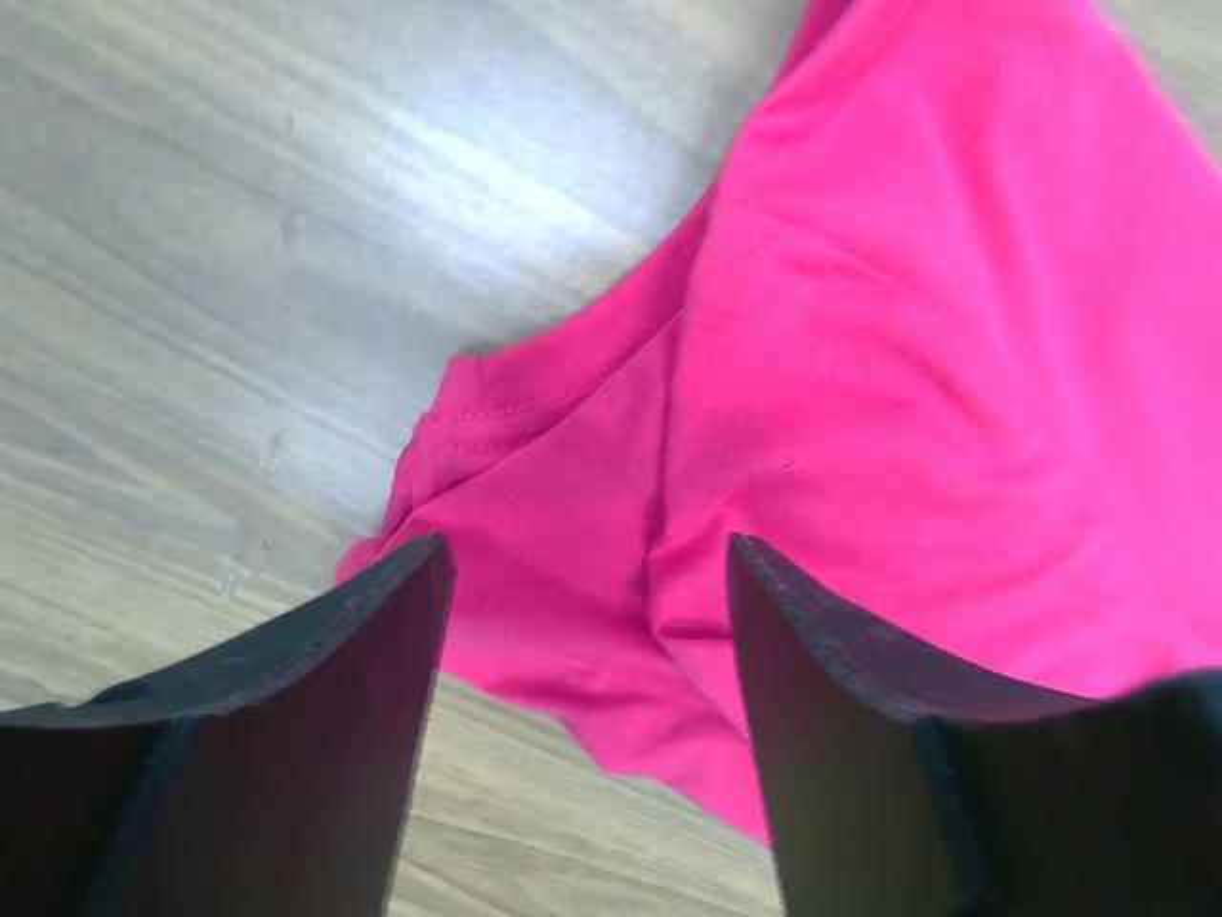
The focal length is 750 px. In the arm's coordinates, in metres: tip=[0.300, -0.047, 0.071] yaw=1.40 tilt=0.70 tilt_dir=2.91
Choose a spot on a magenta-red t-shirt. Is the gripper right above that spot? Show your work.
Magenta-red t-shirt: pixel (919, 354)
Going straight down, the gripper lands at: (584, 493)
Error right in the picture ≈ 0.087 m
Error up in the picture ≈ 0.036 m
Picture right, in the arm's axes = (cos(yaw), sin(yaw)) = (cos(1.40), sin(1.40)) = (0.170, 0.985)
Picture up, in the arm's axes = (-sin(yaw), cos(yaw)) = (-0.985, 0.170)
Move = error right × picture right + error up × picture up = 0.087 × (0.170, 0.985) + 0.036 × (-0.985, 0.170) = (-0.021, 0.092) m
New position = tip + move = (0.300, -0.047) + (-0.021, 0.092) = (0.279, 0.045) m
Distance to move = √((-0.021)² + 0.092²) = 0.094 m
Lined up (within 0.02 m)? 0.094 ≥ 0.02, so no
